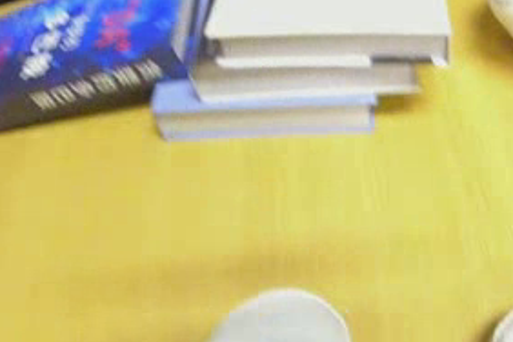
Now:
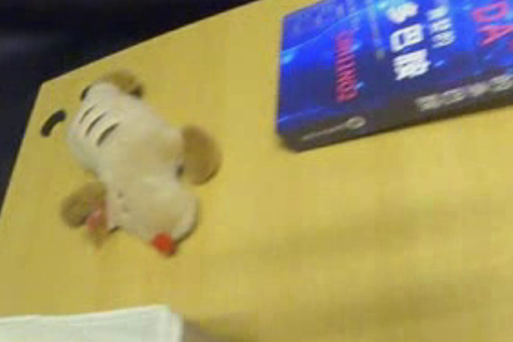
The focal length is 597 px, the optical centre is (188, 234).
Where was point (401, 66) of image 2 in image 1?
[27, 66]
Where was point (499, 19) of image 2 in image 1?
[121, 23]
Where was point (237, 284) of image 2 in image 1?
out of view
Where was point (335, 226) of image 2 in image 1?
out of view
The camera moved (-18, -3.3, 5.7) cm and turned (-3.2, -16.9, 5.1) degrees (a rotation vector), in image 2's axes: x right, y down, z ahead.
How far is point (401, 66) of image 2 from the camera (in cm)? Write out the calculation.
In image 1: (27, 66)
Lens distortion: too large to triangulate
Estimated depth ≈ 44.4 cm
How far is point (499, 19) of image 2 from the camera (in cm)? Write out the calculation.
In image 1: (121, 23)
Lens distortion: too large to triangulate
Estimated depth ≈ 39.6 cm
